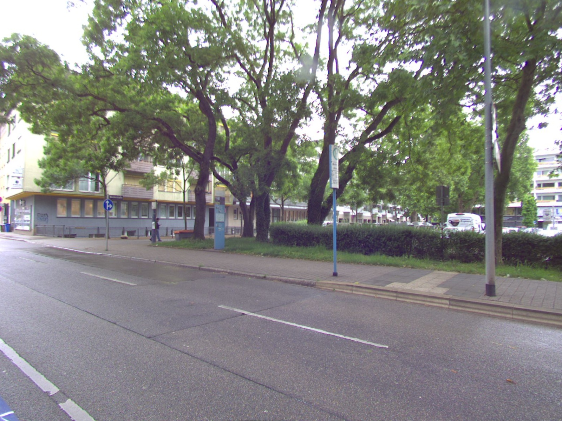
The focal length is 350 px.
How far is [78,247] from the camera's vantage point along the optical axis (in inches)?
791

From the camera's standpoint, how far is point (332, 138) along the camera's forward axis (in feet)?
66.1

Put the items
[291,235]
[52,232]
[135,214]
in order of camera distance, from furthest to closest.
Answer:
[135,214], [52,232], [291,235]

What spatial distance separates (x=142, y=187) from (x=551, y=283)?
37.8 m

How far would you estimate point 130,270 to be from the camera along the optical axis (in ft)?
35.9

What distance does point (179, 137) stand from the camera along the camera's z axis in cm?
2275

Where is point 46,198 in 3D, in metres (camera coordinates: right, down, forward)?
(-21.92, -1.14, 31.24)

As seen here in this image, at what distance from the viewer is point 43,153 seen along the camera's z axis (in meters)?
30.3

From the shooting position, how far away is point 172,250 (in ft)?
56.5

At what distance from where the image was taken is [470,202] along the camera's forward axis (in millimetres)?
55819

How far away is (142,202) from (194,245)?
24.4 m

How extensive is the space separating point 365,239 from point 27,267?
12197mm

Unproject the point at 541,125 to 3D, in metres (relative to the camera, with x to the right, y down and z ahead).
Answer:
(11.73, -3.73, 16.76)

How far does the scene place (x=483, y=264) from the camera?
36.3ft

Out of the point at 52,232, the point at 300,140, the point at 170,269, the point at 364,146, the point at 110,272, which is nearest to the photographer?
the point at 110,272

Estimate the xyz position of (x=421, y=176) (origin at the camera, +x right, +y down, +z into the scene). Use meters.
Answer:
(10.28, -2.43, 26.56)

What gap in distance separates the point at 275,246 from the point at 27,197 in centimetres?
2788

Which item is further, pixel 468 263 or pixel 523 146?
pixel 523 146

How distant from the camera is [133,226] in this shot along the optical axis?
126 feet

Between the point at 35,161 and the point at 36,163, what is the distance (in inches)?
7.2

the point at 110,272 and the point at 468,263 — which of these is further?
the point at 468,263

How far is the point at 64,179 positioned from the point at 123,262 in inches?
574
